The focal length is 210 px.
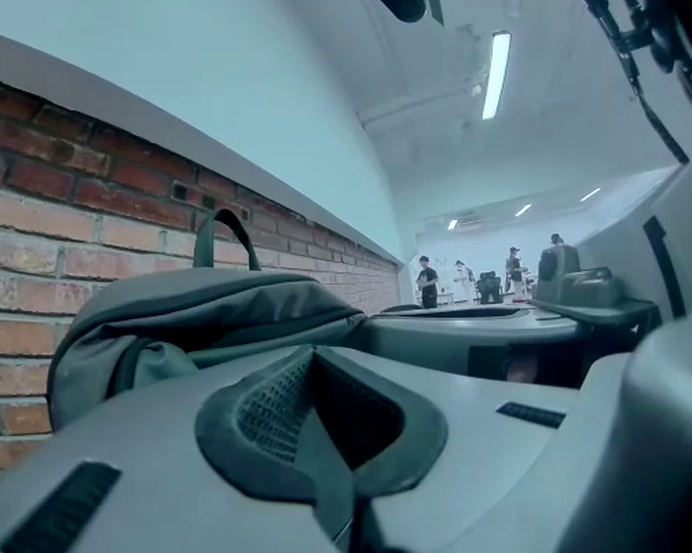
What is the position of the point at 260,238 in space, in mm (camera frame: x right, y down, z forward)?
(-247, -108, 561)

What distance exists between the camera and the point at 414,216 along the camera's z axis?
3177 millimetres

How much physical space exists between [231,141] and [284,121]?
0.265 metres

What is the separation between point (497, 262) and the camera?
4269 millimetres

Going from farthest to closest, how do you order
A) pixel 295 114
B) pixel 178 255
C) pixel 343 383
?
pixel 295 114 > pixel 178 255 > pixel 343 383

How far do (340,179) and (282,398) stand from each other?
3.087 ft

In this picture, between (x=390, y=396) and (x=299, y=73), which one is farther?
(x=299, y=73)

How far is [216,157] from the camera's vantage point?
31.8 cm

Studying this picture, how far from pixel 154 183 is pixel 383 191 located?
89.43 inches

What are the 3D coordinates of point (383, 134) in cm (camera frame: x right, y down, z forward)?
(55.1, -184.5, 236.2)

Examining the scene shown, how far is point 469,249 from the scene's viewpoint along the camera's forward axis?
4509 millimetres

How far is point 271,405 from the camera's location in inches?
3.21

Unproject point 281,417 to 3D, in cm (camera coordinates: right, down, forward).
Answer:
(-2.8, 6.8, 8.8)

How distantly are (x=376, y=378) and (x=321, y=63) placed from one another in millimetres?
1653

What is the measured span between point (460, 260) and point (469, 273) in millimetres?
352

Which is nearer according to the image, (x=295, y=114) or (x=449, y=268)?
(x=295, y=114)

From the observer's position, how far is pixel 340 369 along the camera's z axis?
0.093 metres

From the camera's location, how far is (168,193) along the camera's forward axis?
0.302 metres

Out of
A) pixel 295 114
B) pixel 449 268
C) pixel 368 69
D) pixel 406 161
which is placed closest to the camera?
pixel 295 114

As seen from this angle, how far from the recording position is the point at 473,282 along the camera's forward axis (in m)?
4.505

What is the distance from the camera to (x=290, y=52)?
560 mm

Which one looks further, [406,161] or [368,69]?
[406,161]

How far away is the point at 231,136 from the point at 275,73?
0.406 meters
